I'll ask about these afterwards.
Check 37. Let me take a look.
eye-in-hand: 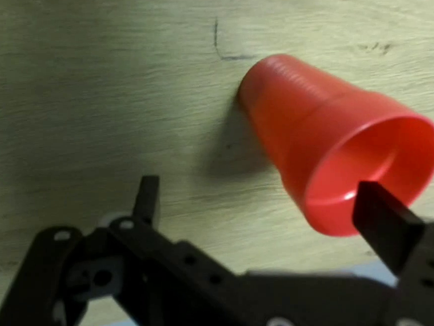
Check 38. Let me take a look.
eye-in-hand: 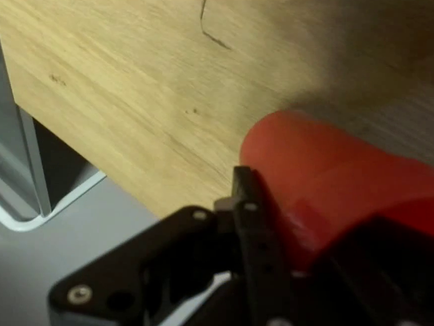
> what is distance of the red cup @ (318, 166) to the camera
around 13.4 centimetres
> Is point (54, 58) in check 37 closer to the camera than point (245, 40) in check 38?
yes
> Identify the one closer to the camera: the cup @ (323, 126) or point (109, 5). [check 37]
the cup @ (323, 126)
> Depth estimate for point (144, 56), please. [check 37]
around 22.8 centimetres
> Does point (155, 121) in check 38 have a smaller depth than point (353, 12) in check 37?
no
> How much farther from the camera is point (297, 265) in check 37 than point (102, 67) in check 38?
5.8 centimetres
